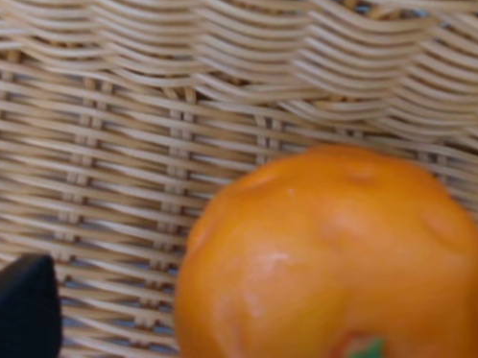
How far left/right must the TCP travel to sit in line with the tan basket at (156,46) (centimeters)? Something like 3.2 centimetres left.
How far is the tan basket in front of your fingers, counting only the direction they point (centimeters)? 4.3 centimetres.
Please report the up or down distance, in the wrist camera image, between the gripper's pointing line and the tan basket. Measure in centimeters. Approximately 3.9 centimetres up.
